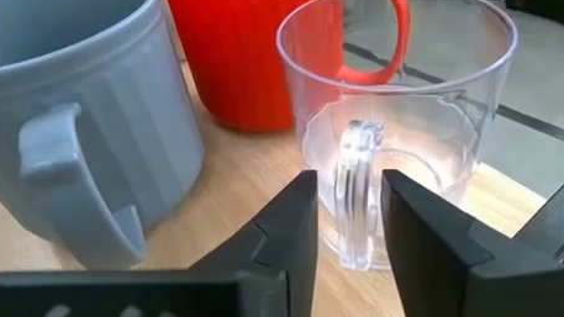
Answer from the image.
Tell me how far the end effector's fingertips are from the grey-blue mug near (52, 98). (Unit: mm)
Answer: Around 94 mm
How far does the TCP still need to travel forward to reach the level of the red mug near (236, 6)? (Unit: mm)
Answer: Around 72 mm
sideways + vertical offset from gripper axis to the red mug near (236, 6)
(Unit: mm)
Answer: Left 43 mm; up 41 mm
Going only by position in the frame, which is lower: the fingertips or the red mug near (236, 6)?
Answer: The fingertips
